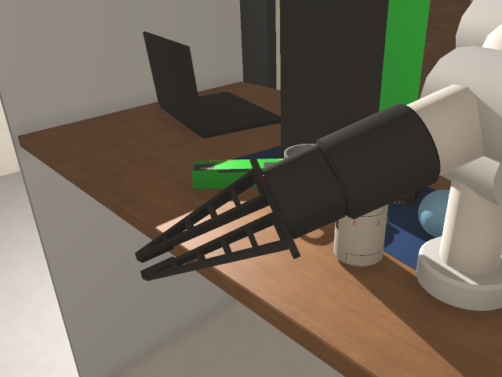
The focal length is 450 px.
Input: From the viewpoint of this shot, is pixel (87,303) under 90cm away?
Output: No
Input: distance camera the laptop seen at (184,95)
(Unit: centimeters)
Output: Approximately 104cm
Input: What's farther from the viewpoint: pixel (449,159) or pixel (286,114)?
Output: Pixel (286,114)
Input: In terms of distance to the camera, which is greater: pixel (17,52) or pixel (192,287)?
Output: Pixel (192,287)
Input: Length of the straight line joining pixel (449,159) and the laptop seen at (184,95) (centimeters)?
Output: Approximately 79cm
